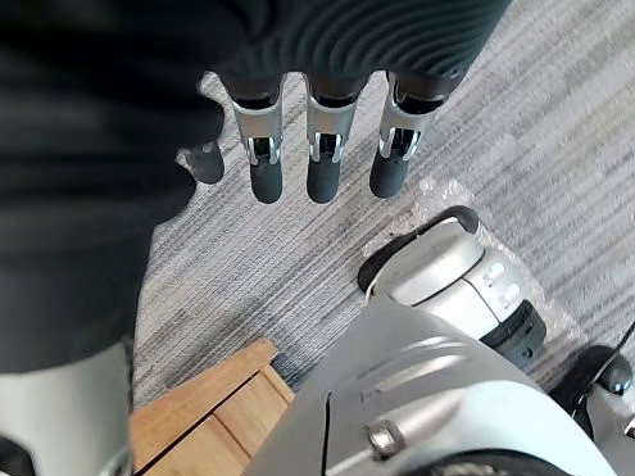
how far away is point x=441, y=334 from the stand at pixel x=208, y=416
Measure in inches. approx. 10.5 inches
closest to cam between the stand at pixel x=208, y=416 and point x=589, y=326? the stand at pixel x=208, y=416
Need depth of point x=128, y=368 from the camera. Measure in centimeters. approx. 6.8 centimeters
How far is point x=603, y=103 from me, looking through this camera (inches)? approx. 24.9 inches
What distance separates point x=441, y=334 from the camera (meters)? approx. 0.158 meters
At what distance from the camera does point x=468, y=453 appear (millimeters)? approx. 98 millimeters
